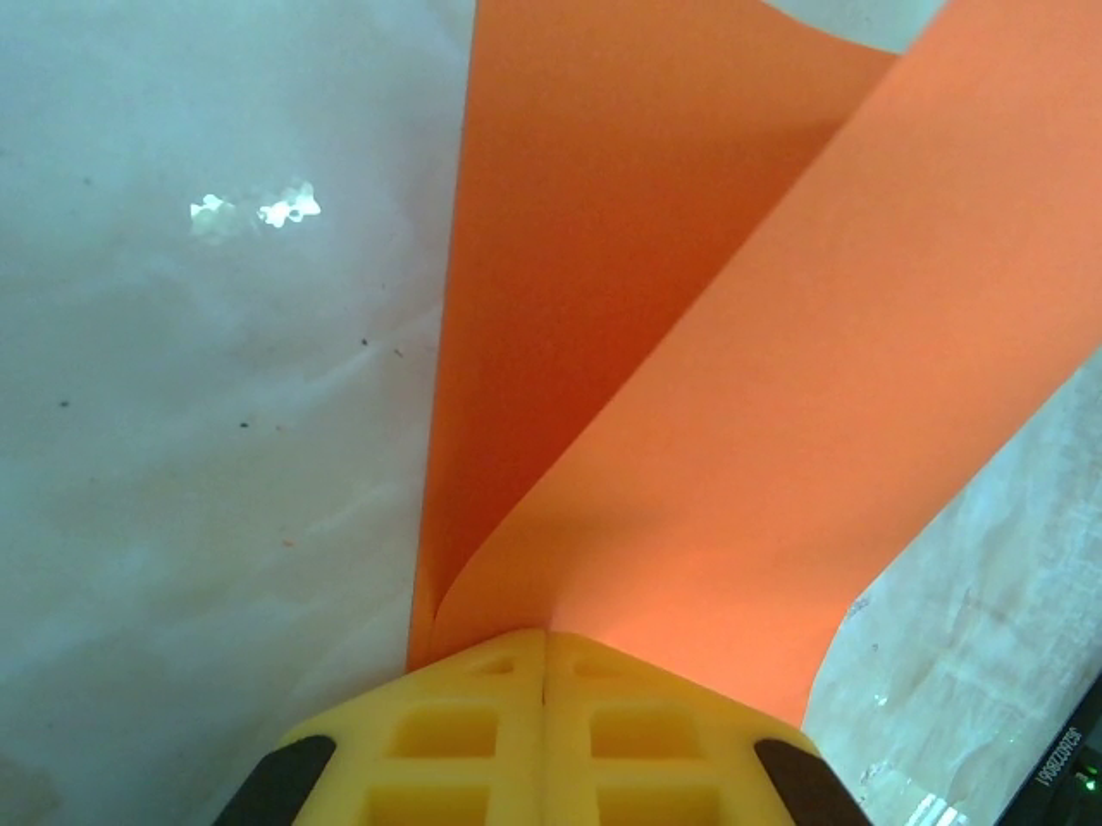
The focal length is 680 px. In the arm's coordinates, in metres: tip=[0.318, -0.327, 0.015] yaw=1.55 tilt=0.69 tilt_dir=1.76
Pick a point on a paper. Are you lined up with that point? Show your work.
Paper: pixel (689, 345)
Going straight down, the gripper lands at: (539, 660)
Error right in the image ~ 0.024 m
Error up in the image ~ 0.043 m
Image right, in the arm's axes = (cos(yaw), sin(yaw)) = (cos(1.55), sin(1.55)) = (0.021, 1.000)
Image up, in the arm's axes = (-sin(yaw), cos(yaw)) = (-1.000, 0.021)
Move = error right * image right + error up * image up = 0.024 * (0.021, 1.000) + 0.043 * (-1.000, 0.021) = (-0.042, 0.025) m
Target = tip + move = (0.318, -0.327) + (-0.042, 0.025) = (0.276, -0.302) m
Length of the move = sqrt((-0.042)**2 + 0.025**2) = 0.049 m
Lined up (within 0.02 m)? 0.049 >= 0.02, so no
